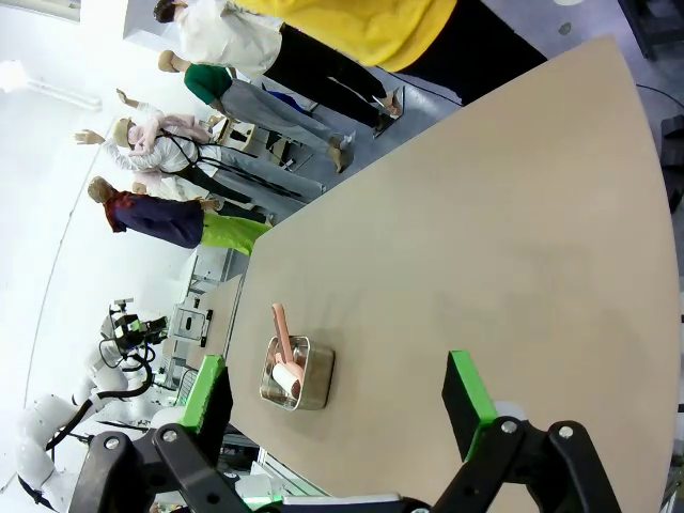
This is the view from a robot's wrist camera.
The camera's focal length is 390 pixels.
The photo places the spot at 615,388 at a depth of 25.3 cm.
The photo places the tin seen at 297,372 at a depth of 64.2 cm.
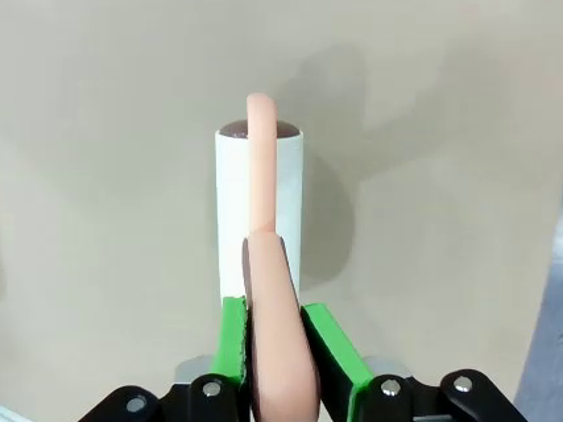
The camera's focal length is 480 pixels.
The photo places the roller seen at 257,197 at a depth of 19.4 cm.
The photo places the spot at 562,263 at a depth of 104.0 cm.
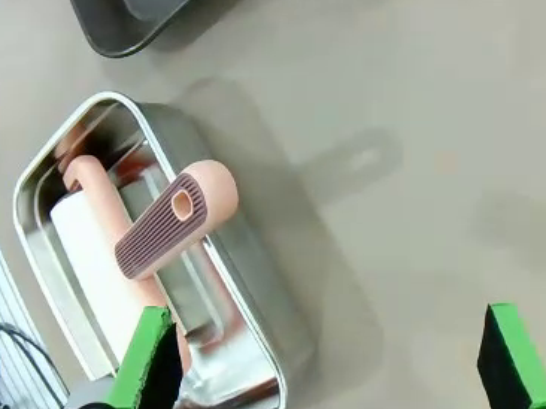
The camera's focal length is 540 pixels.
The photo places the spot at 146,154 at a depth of 31.1 cm.
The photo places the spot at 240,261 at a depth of 25.6 cm.
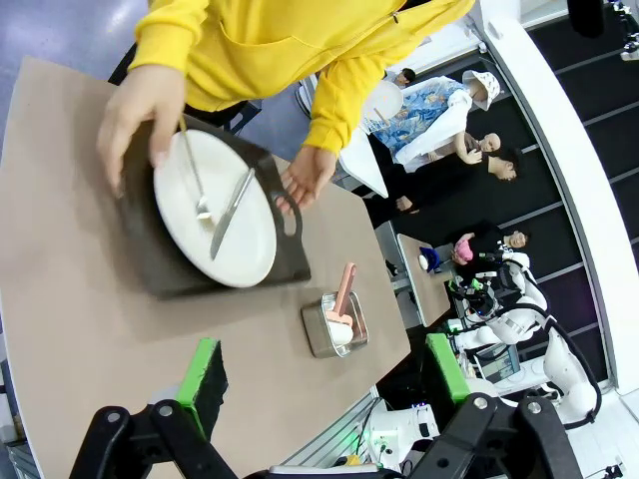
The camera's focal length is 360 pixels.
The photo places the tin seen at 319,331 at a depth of 65.6 cm.
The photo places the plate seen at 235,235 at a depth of 56.7 cm.
